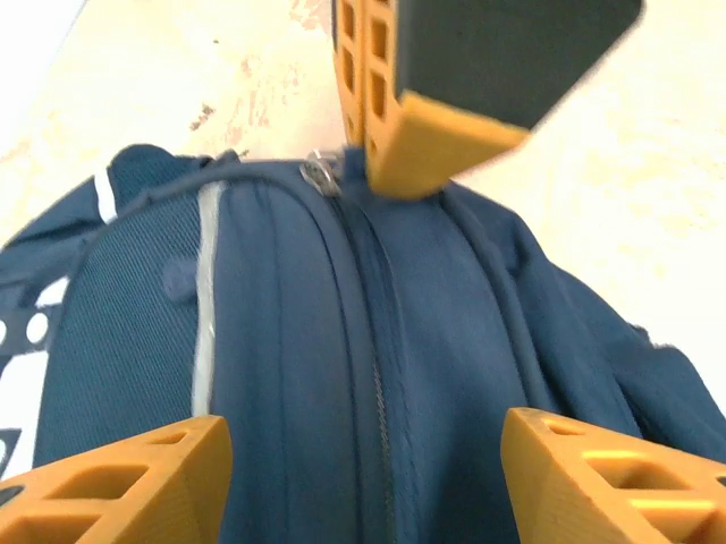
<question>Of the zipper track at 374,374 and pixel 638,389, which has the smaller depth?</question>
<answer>The zipper track at 374,374.</answer>
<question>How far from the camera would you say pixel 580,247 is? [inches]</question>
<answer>Approx. 9.3 inches.</answer>
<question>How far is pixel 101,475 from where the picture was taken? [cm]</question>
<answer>Approx. 7.2 centimetres.</answer>
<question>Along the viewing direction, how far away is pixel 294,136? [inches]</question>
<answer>Approx. 13.6 inches.</answer>
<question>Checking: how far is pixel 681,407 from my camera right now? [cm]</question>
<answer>Approx. 13.9 centimetres.</answer>
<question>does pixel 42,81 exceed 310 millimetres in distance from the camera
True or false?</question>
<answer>True.</answer>
